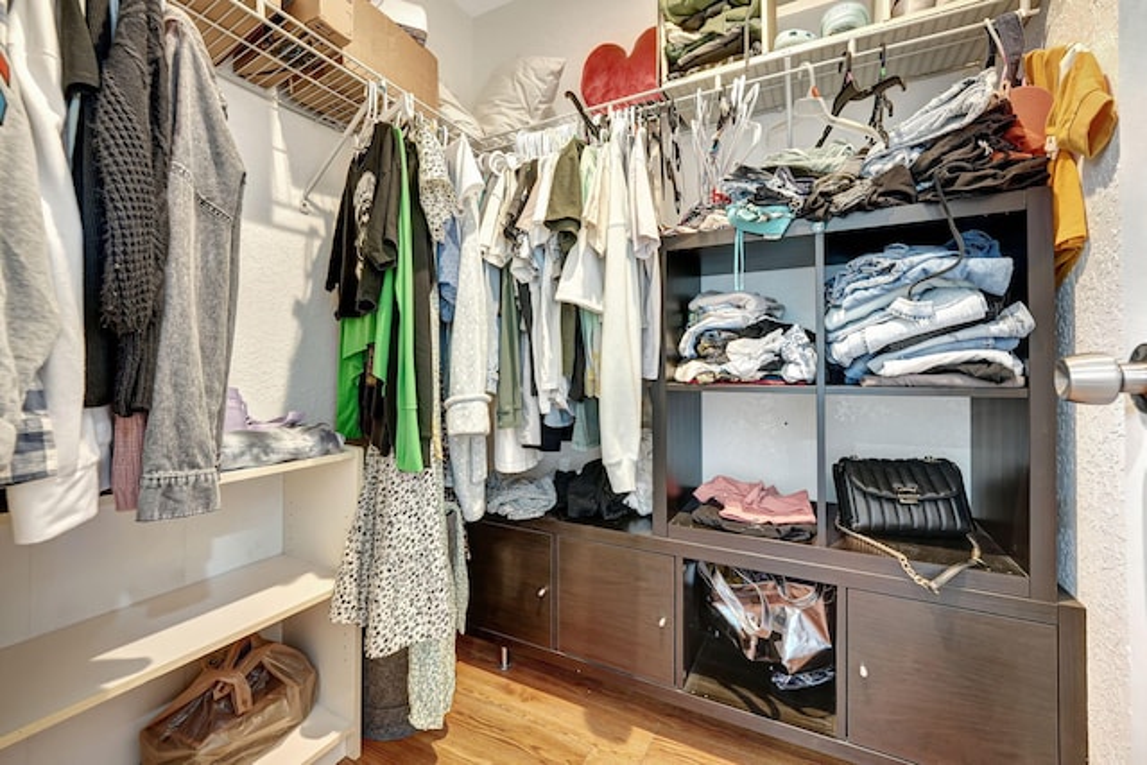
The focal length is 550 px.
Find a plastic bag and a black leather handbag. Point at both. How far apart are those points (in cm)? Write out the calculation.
Plastic bag: pixel (771, 617), depth ≈ 100.4 cm
Black leather handbag: pixel (905, 507), depth ≈ 92.6 cm
Offset in the image plane ≈ 29.3 cm
Depth offset = 100.4 - 92.6 = 7.8 cm
Total distance = sqrt(offset in the image plane^2 + depth offset^2) = sqrt(29.3^2 + 7.8^2) = 30.3 cm
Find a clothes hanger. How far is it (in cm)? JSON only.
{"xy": [882, 95], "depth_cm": 95.3}
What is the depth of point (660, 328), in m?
1.005
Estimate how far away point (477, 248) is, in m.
0.989
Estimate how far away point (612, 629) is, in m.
1.056
